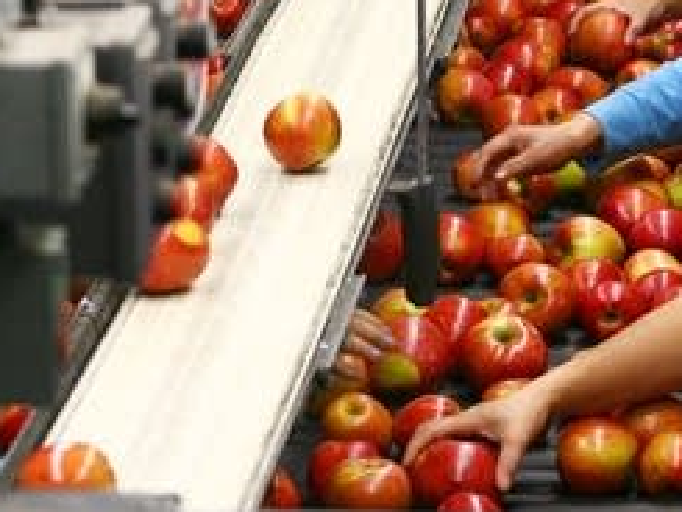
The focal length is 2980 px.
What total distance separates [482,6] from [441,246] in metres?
1.47

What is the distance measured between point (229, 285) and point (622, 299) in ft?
3.04

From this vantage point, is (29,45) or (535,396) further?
(535,396)

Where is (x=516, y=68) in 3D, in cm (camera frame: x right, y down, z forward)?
(34, -36, 576)

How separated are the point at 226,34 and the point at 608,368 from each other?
155 centimetres

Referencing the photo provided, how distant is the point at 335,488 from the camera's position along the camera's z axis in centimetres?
414

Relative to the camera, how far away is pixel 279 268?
4047mm

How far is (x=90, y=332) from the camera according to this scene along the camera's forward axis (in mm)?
3834

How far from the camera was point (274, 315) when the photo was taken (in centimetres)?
388

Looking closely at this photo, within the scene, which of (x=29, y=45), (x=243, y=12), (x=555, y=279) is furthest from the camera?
(x=243, y=12)

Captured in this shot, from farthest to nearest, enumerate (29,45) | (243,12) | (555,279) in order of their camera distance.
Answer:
1. (243,12)
2. (555,279)
3. (29,45)

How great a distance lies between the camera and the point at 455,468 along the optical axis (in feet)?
13.5

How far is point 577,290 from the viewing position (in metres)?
4.76

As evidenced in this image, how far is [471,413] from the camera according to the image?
4.20 metres

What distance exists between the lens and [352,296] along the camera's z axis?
4.03 metres

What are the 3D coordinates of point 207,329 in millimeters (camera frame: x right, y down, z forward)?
(-172, 95, 3845)

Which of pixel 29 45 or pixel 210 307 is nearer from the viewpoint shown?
pixel 29 45

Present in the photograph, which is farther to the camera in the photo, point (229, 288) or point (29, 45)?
point (229, 288)

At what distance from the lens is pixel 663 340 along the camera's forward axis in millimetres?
4256

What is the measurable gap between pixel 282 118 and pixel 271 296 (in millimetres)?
522

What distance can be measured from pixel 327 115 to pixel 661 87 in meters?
0.93

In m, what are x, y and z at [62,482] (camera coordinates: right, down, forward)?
(-0.31, 0.26, 3.37)

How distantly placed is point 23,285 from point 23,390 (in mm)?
72
